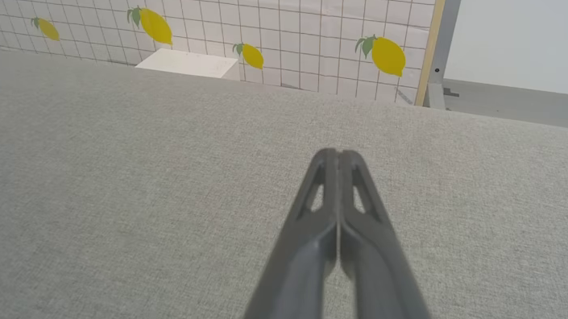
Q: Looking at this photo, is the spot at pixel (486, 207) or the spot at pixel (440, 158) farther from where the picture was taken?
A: spot at pixel (440, 158)
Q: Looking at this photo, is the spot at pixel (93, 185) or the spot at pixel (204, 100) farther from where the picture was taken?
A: spot at pixel (204, 100)
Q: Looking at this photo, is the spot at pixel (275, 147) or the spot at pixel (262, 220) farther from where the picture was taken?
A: spot at pixel (275, 147)
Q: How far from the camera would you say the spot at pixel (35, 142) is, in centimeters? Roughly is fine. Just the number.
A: 37
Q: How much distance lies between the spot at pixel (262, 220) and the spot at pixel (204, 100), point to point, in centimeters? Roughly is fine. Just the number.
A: 19
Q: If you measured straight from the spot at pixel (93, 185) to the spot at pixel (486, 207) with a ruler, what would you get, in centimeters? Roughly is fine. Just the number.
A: 30
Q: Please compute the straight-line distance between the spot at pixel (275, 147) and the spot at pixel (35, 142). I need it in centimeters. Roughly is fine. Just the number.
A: 21
